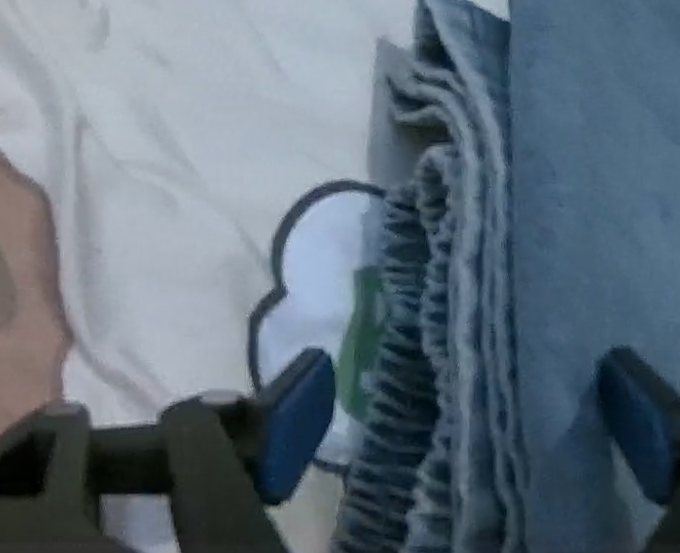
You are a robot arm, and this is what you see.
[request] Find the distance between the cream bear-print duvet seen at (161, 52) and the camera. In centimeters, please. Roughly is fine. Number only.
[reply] 20
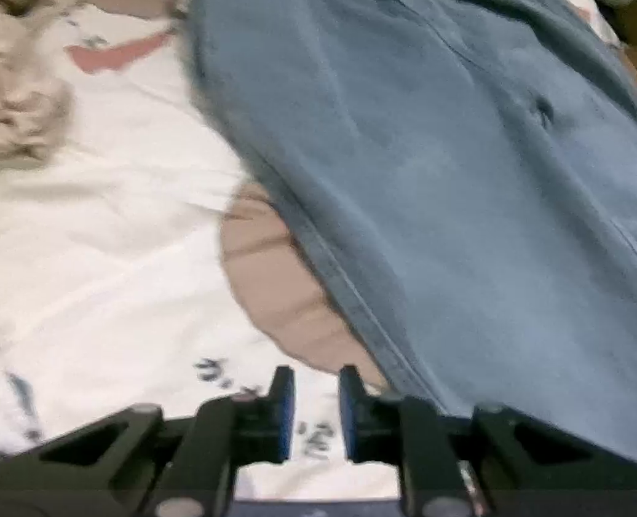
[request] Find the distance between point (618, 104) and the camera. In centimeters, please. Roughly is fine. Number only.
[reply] 45
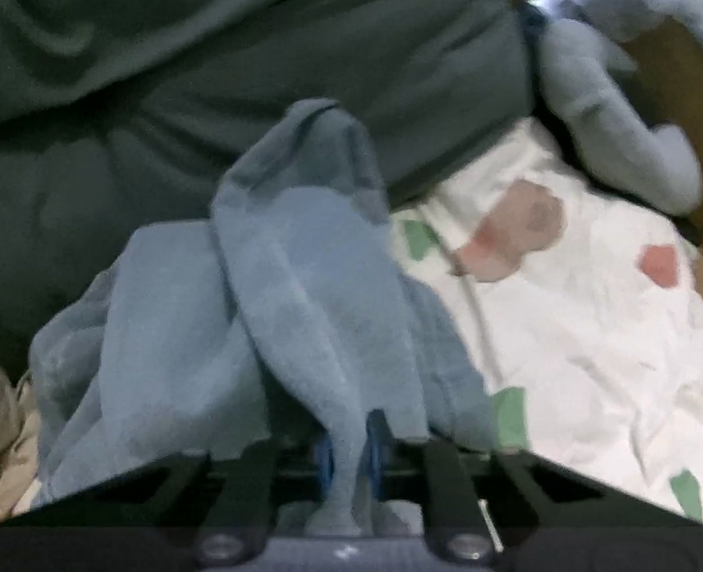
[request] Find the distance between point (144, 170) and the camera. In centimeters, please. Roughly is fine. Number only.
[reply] 26
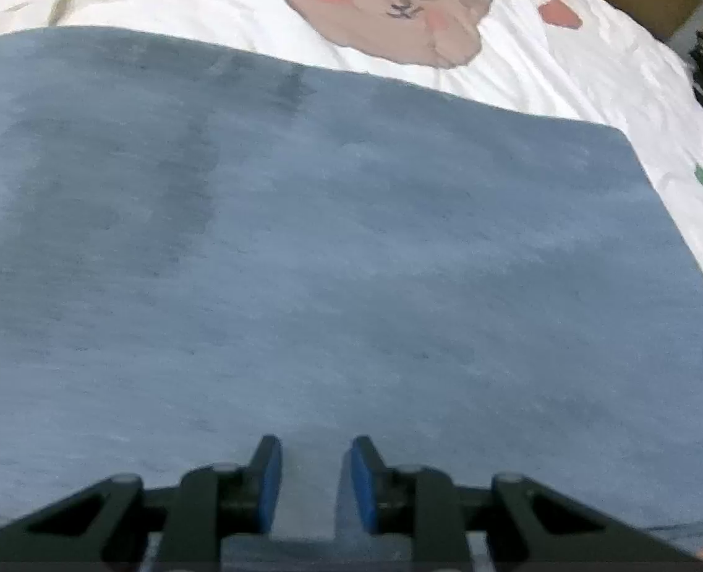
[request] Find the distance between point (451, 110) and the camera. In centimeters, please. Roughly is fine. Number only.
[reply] 23
